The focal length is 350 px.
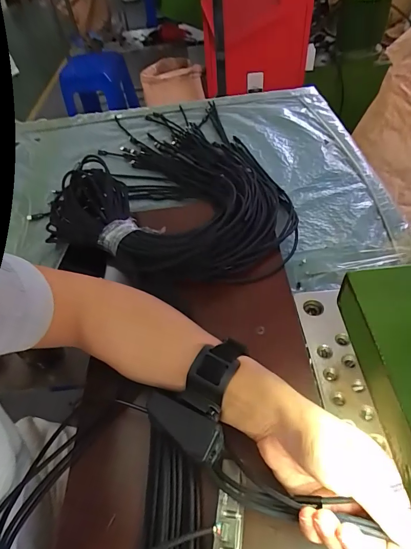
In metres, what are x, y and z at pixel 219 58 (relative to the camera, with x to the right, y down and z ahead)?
(0.070, -1.076, 1.760)

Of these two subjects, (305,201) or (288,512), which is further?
(305,201)

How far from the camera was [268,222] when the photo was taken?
0.451m

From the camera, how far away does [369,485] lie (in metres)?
0.230

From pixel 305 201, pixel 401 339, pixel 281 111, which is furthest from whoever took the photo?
pixel 281 111

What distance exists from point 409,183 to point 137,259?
115.0 cm

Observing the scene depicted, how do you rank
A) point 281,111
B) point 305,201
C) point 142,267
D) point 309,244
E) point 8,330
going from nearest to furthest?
point 8,330
point 142,267
point 309,244
point 305,201
point 281,111

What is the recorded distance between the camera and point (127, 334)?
1.020 ft

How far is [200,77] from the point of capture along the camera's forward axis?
1.805 meters

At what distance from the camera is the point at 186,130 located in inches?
28.84

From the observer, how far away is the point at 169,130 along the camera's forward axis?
0.752m

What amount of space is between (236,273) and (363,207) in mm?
248

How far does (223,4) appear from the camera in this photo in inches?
58.42

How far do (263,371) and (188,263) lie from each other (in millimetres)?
165

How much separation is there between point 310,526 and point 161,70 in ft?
6.648

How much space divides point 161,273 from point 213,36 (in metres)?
1.652

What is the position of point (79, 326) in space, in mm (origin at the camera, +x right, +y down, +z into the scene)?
(-114, 47, 319)

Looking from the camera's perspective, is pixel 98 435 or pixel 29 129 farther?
pixel 29 129

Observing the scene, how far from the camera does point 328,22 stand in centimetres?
195.4

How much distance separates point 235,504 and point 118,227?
33.2 centimetres

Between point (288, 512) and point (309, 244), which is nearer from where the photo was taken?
point (288, 512)

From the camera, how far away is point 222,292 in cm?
42.1

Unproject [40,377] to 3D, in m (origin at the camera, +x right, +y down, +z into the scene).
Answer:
(-0.386, 0.241, 0.826)
